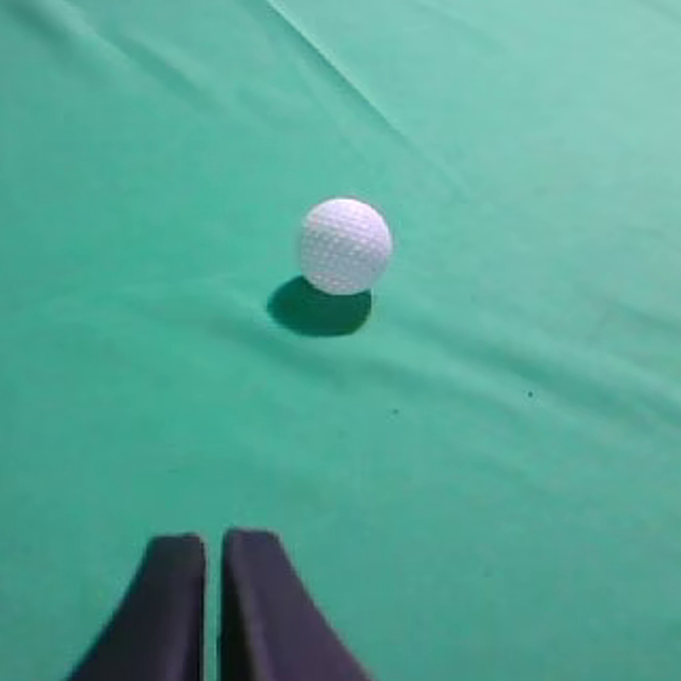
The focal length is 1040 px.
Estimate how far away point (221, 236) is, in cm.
47.7
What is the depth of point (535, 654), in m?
0.314
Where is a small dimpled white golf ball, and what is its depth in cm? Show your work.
Position in the image: (348, 240)
Opposite edges: (345, 198), (345, 293)
Apparent size = 293 - 198 = 95 px
Actual size ~ 3.9 cm
Depth = focal length * actual size / apparent size = 1040 * 3.9 / 95 = 42.7 cm
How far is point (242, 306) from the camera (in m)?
0.438
